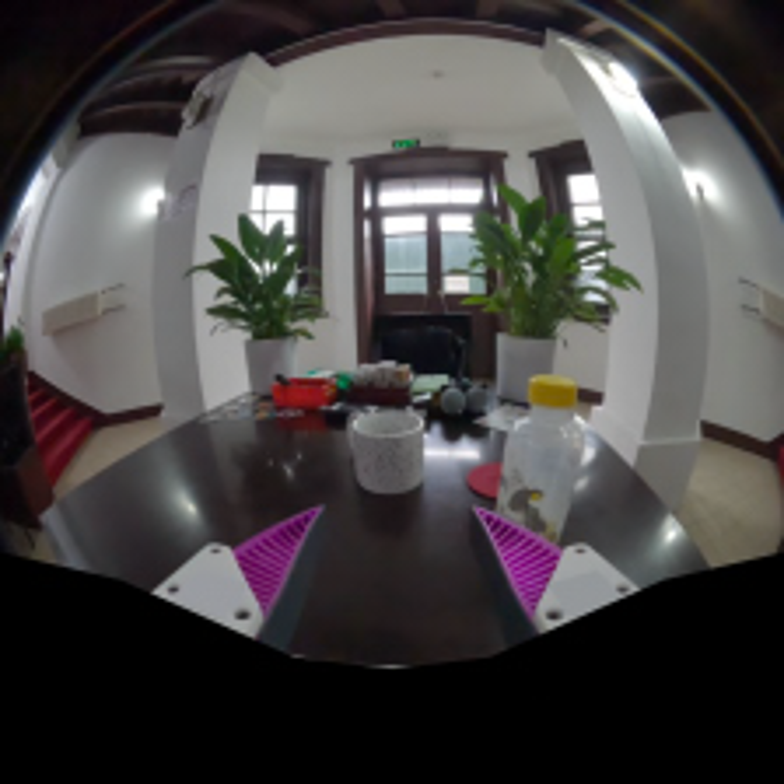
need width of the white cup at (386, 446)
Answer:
0.078 m
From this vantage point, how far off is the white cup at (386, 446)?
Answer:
0.342 m
